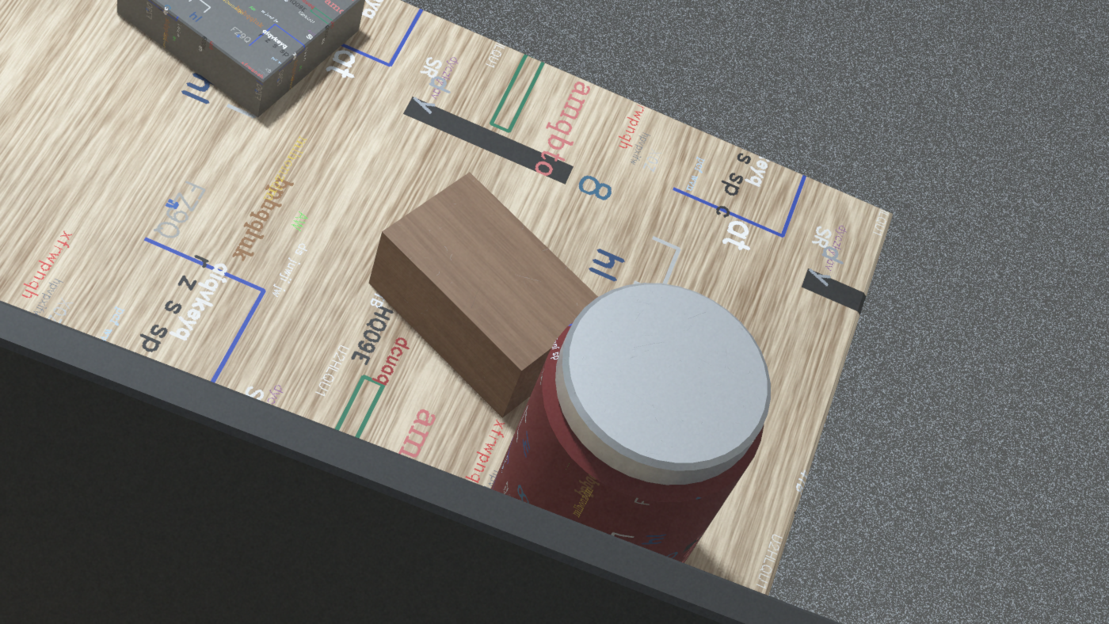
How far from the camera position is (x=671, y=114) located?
2079 millimetres

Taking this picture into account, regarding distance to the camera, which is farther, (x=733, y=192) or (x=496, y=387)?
(x=733, y=192)

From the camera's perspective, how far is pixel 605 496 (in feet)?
2.26

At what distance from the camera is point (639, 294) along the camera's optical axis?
2.305 feet

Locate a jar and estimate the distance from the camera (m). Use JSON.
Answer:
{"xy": [642, 418], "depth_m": 0.675}

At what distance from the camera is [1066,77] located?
2238mm

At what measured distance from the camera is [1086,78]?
2244 mm

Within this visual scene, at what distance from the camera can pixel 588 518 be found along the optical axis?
0.70m

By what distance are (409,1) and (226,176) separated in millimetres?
1246

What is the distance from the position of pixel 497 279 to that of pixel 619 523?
0.514 ft

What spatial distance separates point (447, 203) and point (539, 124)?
0.10m

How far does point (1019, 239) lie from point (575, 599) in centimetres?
183.9

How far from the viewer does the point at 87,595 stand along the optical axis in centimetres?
38.9

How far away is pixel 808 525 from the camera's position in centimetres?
184.8

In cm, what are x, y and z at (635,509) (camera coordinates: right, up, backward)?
(2.9, -7.0, -68.8)

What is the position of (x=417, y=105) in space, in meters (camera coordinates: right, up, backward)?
(-0.064, 0.097, -0.910)

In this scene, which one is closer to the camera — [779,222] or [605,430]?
[605,430]

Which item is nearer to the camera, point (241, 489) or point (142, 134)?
point (241, 489)
